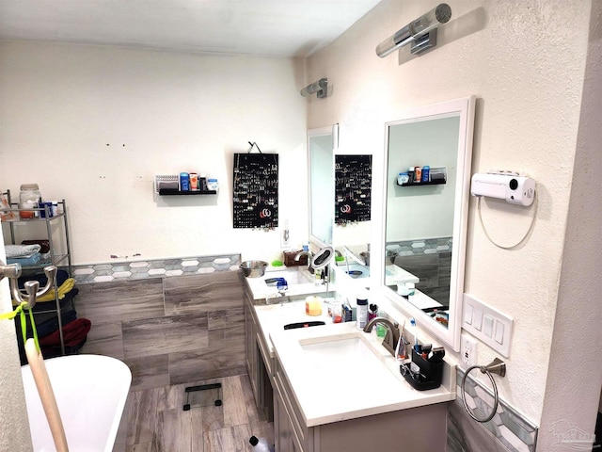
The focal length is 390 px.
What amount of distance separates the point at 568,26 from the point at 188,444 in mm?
2893

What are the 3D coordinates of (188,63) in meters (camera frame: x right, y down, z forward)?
(-0.83, -1.20, 2.91)

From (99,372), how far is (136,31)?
2138 millimetres

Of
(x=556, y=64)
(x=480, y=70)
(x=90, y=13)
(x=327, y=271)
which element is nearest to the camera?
(x=556, y=64)

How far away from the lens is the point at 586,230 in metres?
1.09

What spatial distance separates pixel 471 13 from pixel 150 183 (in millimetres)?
2404

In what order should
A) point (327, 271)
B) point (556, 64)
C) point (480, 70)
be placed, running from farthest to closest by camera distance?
1. point (327, 271)
2. point (480, 70)
3. point (556, 64)

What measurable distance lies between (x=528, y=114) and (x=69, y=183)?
287cm

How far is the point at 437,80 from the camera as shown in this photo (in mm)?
1582

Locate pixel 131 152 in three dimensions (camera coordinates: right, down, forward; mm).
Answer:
(-1257, -547, 2906)

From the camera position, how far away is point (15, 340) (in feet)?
3.70

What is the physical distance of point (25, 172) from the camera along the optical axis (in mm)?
2736

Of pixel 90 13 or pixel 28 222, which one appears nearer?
pixel 90 13

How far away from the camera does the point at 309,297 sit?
2592mm

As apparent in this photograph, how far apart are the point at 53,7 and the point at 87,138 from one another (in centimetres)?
95

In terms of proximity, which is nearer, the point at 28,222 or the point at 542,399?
the point at 542,399

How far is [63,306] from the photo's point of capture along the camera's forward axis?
2846 mm

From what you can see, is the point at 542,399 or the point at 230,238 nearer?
the point at 542,399

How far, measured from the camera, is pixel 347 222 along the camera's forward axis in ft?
8.27

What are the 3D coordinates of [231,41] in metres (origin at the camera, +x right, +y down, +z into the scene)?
(-0.47, -1.25, 2.66)

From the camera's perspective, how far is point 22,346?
251 centimetres

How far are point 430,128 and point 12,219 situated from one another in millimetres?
2573

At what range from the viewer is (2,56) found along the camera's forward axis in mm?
2607
